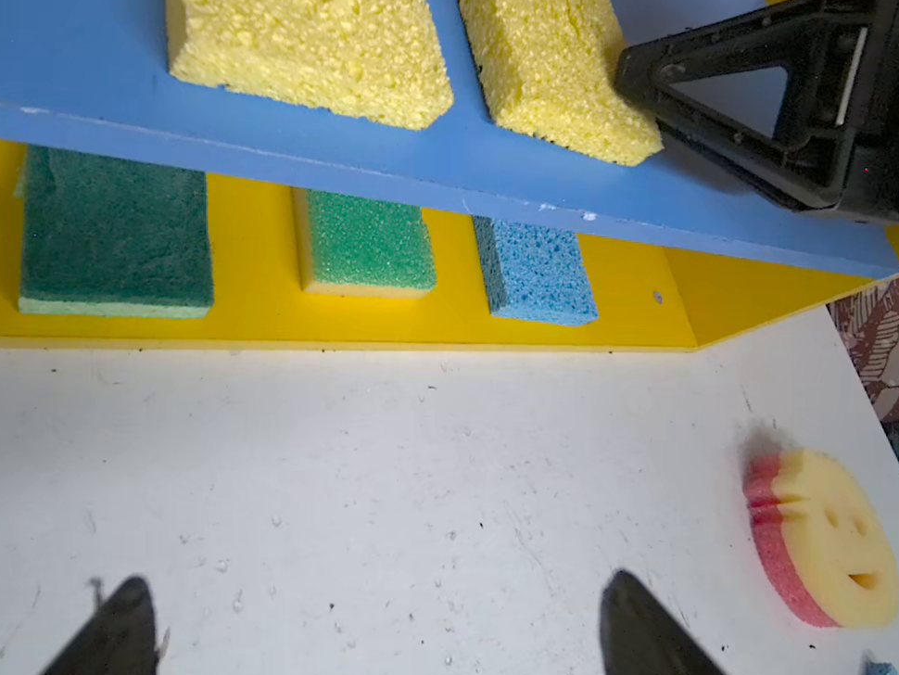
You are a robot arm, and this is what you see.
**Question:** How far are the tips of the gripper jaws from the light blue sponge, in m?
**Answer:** 0.298 m.

